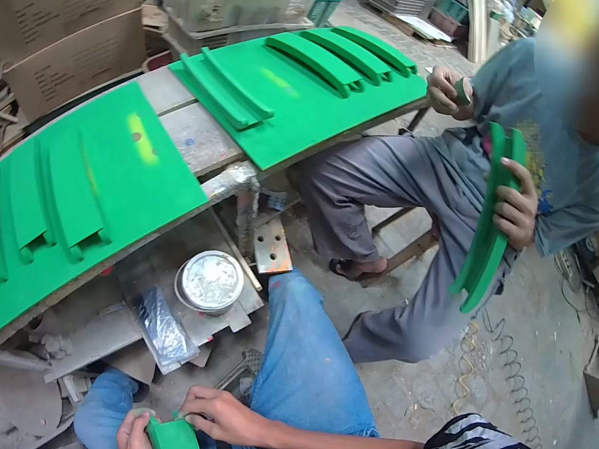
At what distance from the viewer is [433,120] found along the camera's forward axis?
1.673 meters

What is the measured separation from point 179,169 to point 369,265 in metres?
0.725

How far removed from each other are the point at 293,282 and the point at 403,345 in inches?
10.49

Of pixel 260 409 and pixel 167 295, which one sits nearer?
pixel 260 409

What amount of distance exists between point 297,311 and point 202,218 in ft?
1.285

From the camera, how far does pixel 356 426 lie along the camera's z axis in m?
0.391

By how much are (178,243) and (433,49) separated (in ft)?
9.681

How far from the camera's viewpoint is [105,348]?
57.6 centimetres

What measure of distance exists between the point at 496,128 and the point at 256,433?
1.757 ft

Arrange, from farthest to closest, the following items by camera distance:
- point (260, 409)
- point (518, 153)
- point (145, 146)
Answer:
point (145, 146), point (260, 409), point (518, 153)

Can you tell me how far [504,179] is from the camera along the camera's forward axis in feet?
1.177

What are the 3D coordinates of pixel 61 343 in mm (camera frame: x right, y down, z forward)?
(-567, 276, 503)

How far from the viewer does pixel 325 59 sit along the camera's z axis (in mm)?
644

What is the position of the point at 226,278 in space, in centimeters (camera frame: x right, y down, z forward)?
(-15.3, 11.2, 60.9)

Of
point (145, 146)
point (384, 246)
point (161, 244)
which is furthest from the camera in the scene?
point (384, 246)

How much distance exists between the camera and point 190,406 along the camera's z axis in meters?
0.322

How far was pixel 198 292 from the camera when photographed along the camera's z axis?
57.9cm

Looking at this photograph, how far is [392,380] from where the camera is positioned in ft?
3.210

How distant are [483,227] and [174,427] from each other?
0.552 metres

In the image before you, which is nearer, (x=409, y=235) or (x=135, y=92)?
(x=135, y=92)

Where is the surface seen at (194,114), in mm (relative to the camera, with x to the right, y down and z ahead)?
(-202, -220, 534)

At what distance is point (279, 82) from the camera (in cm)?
60.5

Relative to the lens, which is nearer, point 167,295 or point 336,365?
point 336,365
